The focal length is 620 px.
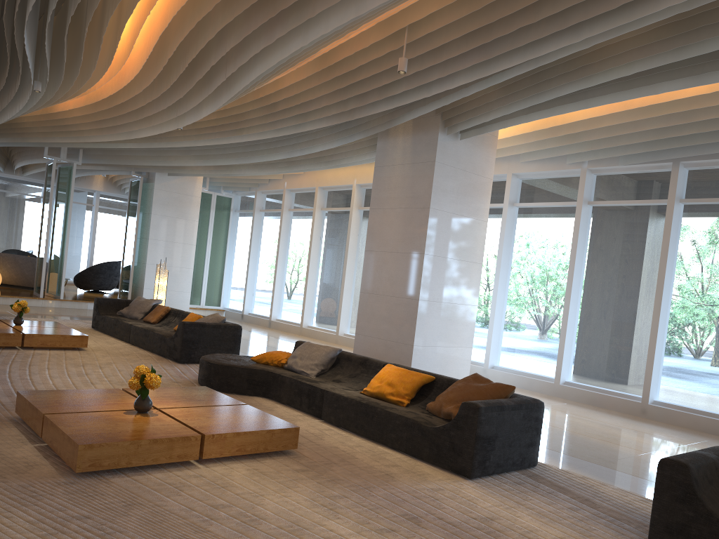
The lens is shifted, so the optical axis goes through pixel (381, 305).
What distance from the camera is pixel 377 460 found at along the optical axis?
491 centimetres

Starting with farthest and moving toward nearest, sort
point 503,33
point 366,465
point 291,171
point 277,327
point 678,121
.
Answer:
point 277,327 → point 291,171 → point 678,121 → point 503,33 → point 366,465

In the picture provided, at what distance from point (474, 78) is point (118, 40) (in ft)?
14.6

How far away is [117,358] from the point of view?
27.3ft

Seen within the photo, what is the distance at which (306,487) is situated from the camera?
4.09 m

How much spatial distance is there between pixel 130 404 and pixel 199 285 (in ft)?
41.2

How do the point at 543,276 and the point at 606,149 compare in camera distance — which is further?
the point at 543,276

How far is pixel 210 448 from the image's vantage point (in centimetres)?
431

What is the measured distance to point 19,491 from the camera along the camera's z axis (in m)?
3.47

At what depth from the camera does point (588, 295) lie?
31.1ft

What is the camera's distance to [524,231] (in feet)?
34.2

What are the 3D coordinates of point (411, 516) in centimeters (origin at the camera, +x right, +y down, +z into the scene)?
(19, 128, 378)

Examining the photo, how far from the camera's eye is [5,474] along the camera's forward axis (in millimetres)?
3703

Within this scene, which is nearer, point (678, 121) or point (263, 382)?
point (263, 382)

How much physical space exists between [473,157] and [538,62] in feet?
10.7

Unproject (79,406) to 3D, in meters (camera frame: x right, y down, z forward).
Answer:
(-2.25, 0.75, 4.66)

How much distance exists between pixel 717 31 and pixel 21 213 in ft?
69.4

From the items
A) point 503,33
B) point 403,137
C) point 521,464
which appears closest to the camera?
point 521,464

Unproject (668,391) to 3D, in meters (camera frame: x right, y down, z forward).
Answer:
(3.92, 1.17, 8.50)

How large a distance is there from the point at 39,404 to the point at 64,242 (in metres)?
11.4

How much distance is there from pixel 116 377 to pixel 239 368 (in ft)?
4.82

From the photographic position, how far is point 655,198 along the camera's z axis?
28.9 feet

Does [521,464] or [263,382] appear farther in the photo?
[263,382]
